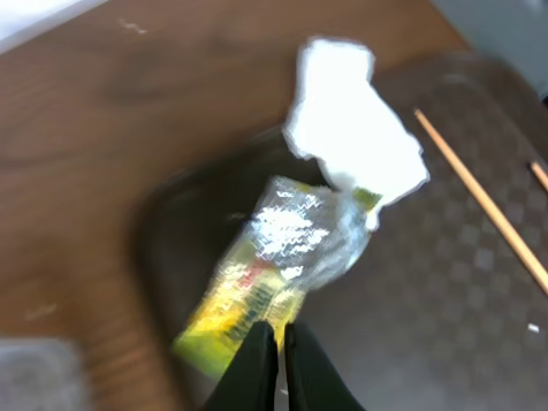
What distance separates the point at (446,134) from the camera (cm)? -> 26.4 cm
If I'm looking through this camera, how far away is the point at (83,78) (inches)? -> 12.2 in
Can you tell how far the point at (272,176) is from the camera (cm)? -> 26.7 cm
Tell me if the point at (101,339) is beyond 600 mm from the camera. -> no
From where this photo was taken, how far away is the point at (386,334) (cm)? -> 23.0 cm
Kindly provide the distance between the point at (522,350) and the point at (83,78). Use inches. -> 14.7 in
